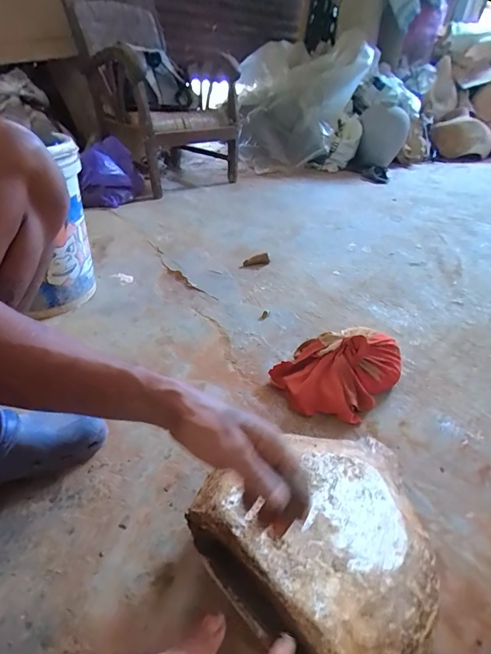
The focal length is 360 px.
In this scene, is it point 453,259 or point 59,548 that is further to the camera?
point 453,259

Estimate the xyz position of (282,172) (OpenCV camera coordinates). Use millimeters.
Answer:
(216, -904, 2097)

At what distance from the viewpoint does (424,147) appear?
2.126 metres

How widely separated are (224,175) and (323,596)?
1.988 m

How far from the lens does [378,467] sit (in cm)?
47.6

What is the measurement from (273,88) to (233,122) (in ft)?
2.446

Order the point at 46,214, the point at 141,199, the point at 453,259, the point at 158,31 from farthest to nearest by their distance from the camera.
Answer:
1. the point at 158,31
2. the point at 141,199
3. the point at 453,259
4. the point at 46,214

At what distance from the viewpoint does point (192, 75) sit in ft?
6.358

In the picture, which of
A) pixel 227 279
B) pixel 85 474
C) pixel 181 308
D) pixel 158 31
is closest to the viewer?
pixel 85 474

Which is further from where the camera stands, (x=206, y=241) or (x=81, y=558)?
(x=206, y=241)

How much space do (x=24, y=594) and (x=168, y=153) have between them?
89.13 inches

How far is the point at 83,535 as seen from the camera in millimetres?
481

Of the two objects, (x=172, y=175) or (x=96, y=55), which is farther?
(x=172, y=175)

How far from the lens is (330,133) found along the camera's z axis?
2061mm

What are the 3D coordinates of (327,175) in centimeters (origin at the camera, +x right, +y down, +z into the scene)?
(47.3, -87.4, 207.4)

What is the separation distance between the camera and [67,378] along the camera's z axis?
1.064 ft

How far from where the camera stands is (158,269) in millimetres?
1116

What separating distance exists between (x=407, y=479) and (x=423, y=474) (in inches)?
1.15

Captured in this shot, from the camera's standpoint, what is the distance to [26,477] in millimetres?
527

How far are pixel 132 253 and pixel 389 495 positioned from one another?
1.030 metres

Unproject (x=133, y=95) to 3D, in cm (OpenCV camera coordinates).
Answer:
(-47.2, -97.8, 151.9)

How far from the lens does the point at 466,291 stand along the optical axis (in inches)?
40.20

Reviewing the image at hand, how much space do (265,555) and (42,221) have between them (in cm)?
45.5
